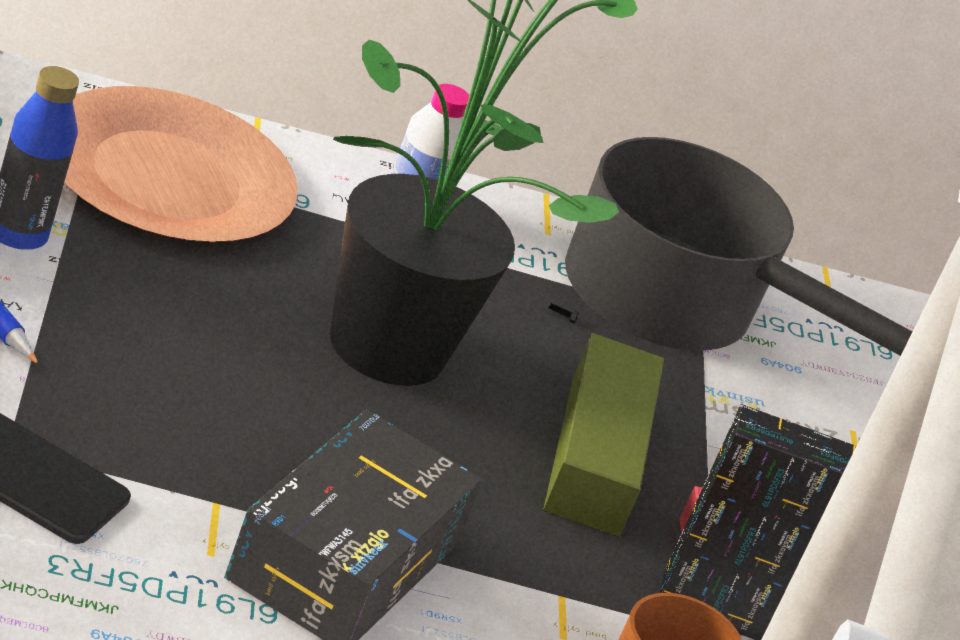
From this vantage point, how far off is the block at (605, 435)? Tell me briefly.
Answer: Roughly 2.26 m.
What distance separates the pot at (704, 220) from the camera? Tell me briefly.
Answer: Close to 2.59 m.
Estimate the distance between the camera and the box at (352, 529). Tell me briefly.
Answer: I'd estimate 2.06 m.
What's the spatial distance between the pot at (704, 220) and the block at (605, 435)? Tell me briefly.
Answer: Looks like 0.38 m.
How far is the plate at (177, 165) from where the picture was taken? Tell me briefly.
Answer: The depth is 2.46 m.
